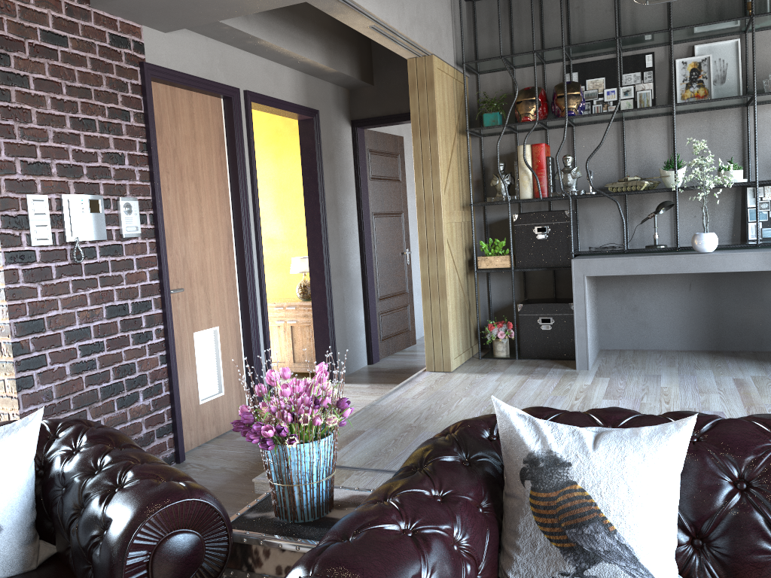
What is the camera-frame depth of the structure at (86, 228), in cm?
367.8
